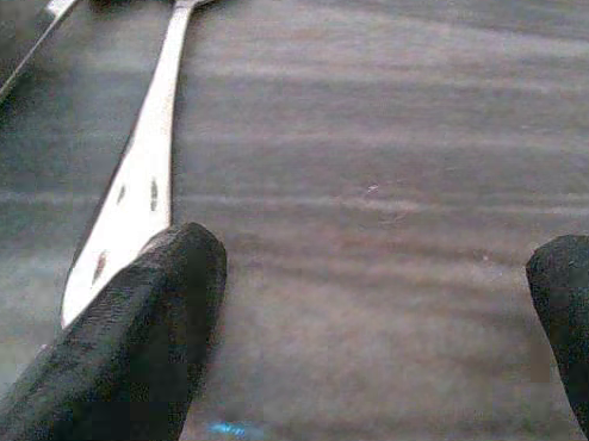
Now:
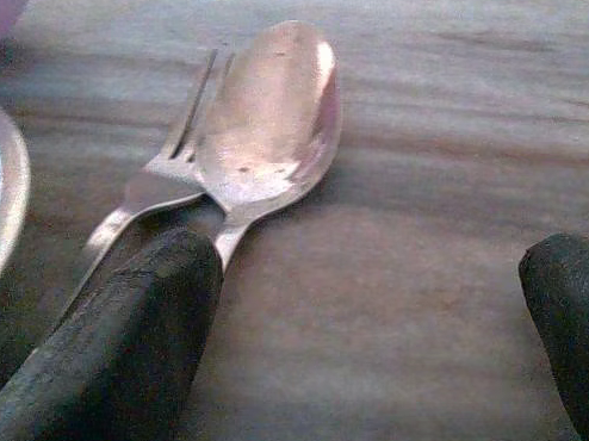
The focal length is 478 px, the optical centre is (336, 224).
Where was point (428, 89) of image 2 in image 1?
out of view
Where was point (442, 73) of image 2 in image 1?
out of view
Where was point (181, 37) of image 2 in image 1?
out of view
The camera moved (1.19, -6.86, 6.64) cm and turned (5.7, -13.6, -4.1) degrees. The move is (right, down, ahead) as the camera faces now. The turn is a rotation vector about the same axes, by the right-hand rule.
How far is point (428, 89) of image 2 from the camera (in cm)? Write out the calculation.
Match in image 1: out of view, so can't triangulate
Depth: about 15.3 cm
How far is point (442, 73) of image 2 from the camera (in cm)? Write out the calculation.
Match in image 1: out of view, so can't triangulate
Depth: about 15.9 cm
